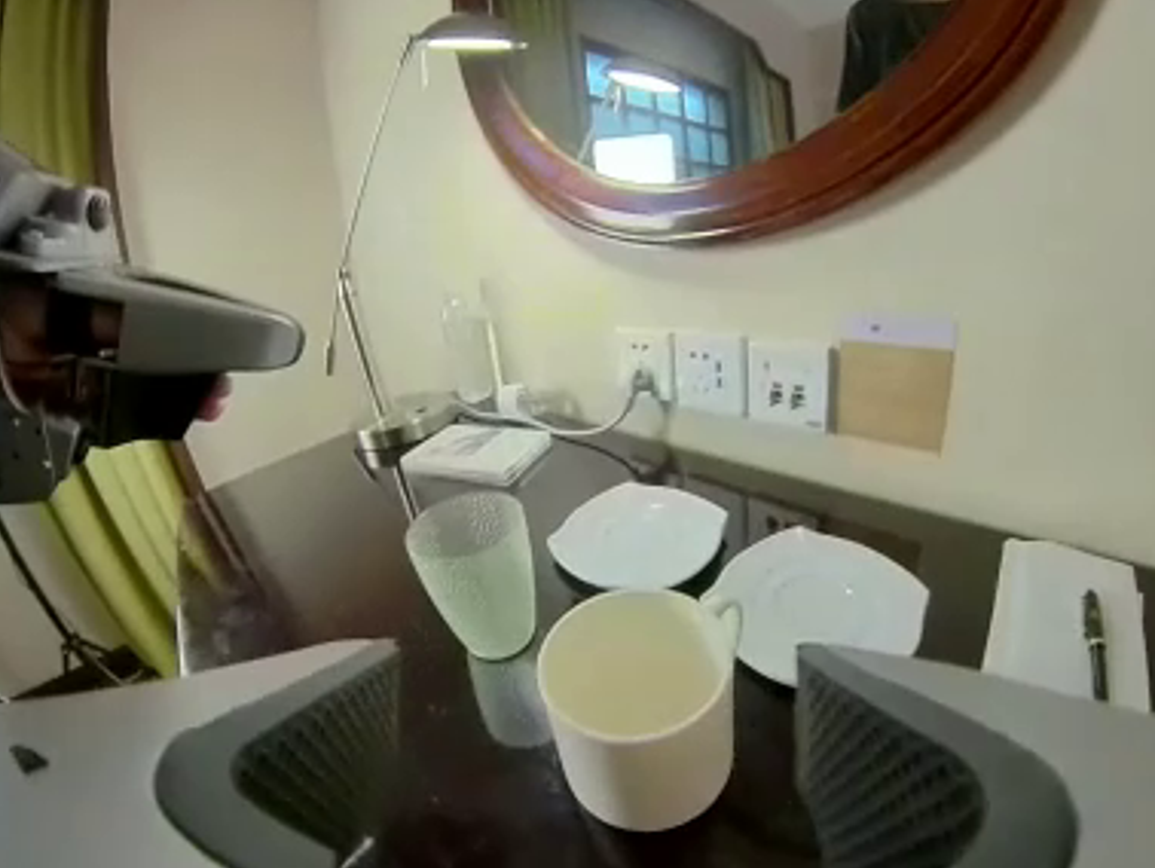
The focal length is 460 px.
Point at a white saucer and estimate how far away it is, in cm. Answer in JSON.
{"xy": [634, 536], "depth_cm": 39.3}
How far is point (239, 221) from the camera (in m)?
0.969
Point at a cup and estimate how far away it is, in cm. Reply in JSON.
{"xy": [496, 618], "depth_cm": 27.5}
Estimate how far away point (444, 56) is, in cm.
65.8
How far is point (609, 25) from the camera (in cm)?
42.6
